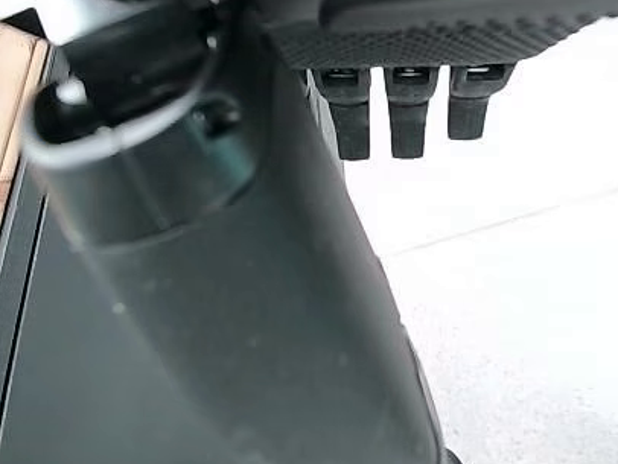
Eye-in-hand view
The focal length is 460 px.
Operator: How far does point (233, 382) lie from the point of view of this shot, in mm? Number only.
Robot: 68
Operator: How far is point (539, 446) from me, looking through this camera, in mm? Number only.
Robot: 468
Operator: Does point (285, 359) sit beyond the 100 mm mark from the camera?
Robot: no
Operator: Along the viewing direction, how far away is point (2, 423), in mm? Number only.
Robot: 298
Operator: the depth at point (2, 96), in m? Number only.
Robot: 0.354
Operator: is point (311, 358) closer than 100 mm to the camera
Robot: yes
